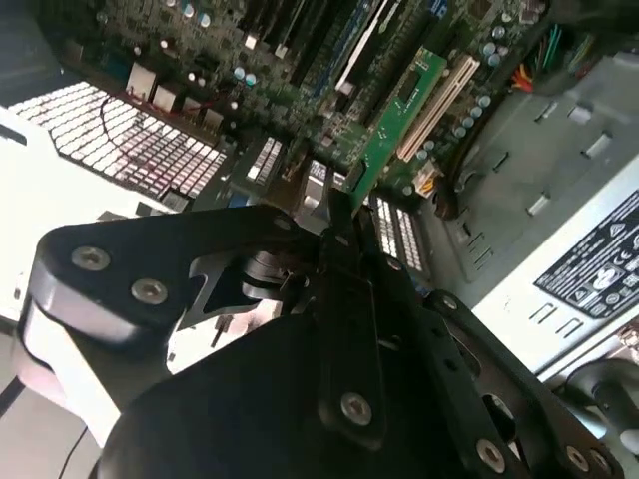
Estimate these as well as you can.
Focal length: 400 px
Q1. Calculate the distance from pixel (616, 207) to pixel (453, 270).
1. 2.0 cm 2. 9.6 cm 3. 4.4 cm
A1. 2

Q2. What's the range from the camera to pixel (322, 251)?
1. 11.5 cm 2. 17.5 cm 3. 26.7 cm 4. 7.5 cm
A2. 1

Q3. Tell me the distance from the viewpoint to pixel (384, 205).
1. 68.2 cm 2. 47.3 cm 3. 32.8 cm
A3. 3

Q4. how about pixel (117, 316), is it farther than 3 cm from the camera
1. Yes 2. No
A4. 1

